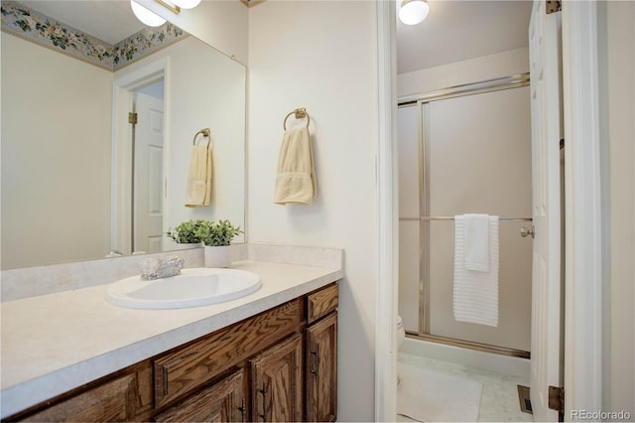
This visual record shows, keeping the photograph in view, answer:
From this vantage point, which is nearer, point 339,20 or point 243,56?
point 339,20

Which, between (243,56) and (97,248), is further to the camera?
(243,56)

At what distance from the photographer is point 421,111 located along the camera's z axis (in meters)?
2.38

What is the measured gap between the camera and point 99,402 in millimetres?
548

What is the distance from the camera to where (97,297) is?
0.88 metres

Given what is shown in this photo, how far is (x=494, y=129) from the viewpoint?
7.16 ft

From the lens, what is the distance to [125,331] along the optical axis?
631mm

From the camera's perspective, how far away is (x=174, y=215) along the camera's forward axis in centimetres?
133

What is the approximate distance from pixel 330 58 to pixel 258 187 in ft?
2.47

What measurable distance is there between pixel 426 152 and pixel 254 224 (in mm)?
1535

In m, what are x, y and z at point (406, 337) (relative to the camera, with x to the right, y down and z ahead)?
(0.71, 1.01, 2.36)

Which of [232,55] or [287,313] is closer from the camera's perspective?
[287,313]

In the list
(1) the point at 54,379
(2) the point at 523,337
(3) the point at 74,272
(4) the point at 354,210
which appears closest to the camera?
(1) the point at 54,379

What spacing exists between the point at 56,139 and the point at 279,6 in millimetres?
1258

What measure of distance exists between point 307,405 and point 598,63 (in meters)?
1.56

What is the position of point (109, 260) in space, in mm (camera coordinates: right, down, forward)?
(-758, 179, 1073)

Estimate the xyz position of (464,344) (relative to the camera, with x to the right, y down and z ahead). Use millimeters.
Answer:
(1088, 978, 2174)

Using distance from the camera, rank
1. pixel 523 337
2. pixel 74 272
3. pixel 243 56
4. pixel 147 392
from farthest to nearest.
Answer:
pixel 523 337
pixel 243 56
pixel 74 272
pixel 147 392

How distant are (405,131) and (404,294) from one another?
53.1 inches

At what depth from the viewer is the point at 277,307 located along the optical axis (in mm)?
986

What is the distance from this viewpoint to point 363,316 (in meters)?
1.34

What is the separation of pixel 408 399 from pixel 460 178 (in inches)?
62.0

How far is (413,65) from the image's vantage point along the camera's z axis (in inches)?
93.1
